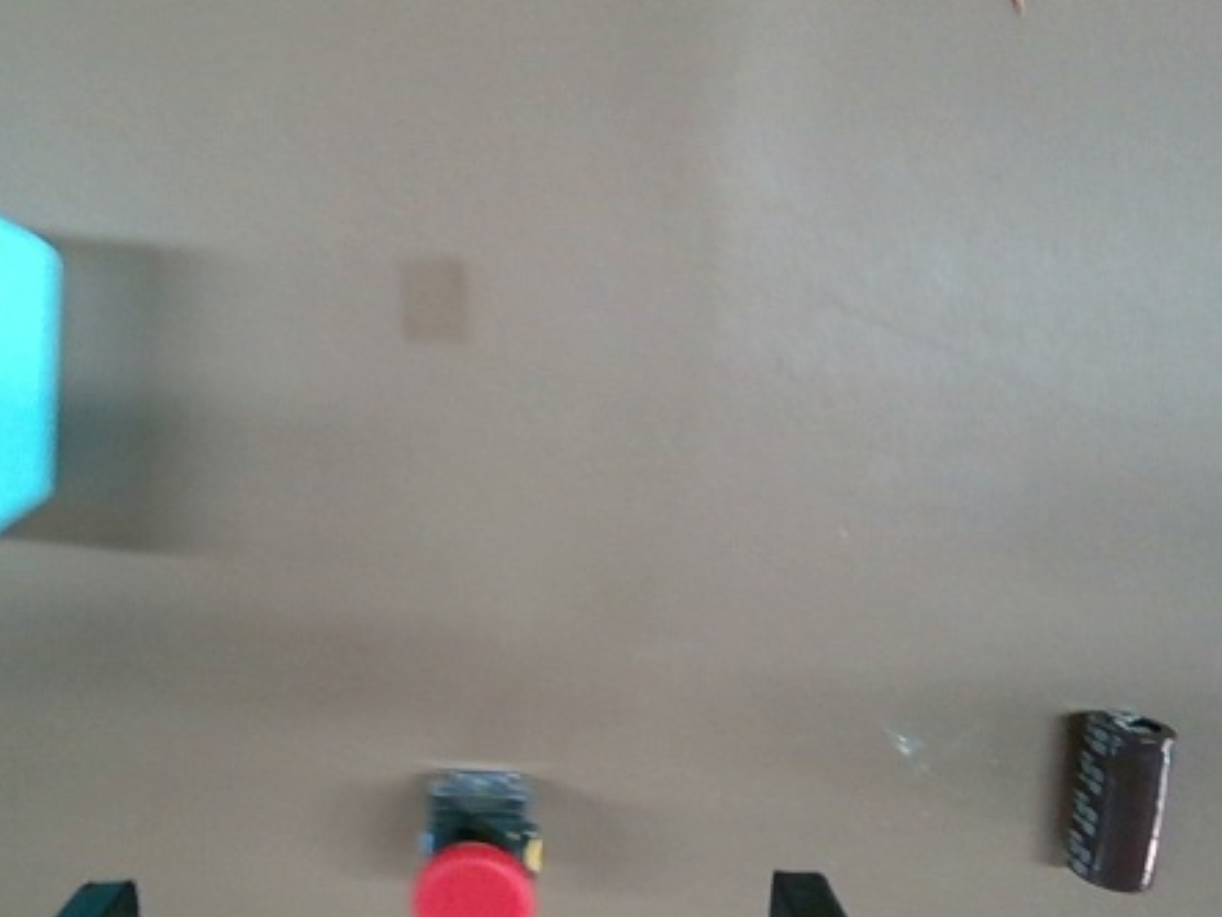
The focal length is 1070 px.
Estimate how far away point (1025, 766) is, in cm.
41.3
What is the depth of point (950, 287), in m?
0.385
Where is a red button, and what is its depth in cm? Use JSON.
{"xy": [474, 899], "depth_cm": 33.5}
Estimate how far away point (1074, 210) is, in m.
0.382
